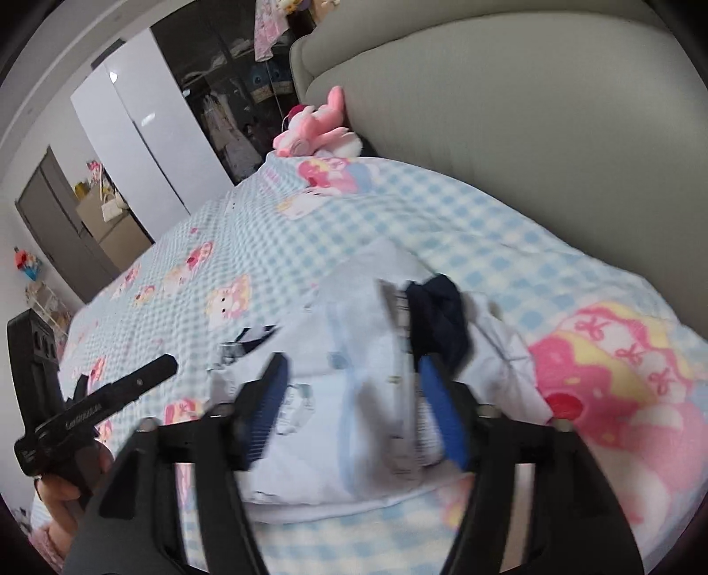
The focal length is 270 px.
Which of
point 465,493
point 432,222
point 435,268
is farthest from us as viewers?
point 432,222

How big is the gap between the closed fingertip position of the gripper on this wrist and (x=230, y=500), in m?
0.092

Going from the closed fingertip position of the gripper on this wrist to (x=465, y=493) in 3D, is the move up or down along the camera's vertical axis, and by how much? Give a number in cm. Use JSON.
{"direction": "down", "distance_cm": 9.3}

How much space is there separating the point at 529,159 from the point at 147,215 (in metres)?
2.005

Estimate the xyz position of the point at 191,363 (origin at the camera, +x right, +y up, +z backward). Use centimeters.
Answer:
(-29.2, -13.2, -42.0)

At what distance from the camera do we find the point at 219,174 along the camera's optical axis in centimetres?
156.3

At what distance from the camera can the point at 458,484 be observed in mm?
133

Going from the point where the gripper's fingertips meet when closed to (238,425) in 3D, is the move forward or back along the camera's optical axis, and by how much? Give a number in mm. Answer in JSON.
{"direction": "back", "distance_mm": 60}

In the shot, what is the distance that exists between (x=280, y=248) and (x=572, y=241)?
42.5 centimetres

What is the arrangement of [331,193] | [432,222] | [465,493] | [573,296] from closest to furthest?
[465,493]
[573,296]
[432,222]
[331,193]

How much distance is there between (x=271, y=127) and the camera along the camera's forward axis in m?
1.618

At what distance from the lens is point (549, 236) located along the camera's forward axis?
233 mm

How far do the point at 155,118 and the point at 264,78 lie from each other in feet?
2.582

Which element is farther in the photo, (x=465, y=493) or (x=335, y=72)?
(x=335, y=72)

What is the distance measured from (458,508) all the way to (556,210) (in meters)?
0.305

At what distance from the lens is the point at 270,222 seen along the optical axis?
500mm

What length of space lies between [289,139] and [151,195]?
4.749 feet

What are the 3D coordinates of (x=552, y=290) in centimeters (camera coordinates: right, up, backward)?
(15.7, 0.0, -17.3)

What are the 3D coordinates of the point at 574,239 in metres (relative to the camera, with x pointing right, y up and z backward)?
(0.251, 0.058, -0.231)

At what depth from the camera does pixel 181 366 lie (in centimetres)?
42.7

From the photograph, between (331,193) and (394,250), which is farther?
(331,193)

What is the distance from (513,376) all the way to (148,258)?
4.302 feet

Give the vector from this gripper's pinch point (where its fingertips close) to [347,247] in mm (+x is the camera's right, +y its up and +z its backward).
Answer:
(-9, 93, -230)

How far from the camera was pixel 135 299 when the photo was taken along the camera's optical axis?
2.495 ft

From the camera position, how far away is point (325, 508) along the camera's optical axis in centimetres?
15.7

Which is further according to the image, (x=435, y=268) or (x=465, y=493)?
(x=435, y=268)

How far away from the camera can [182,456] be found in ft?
0.203
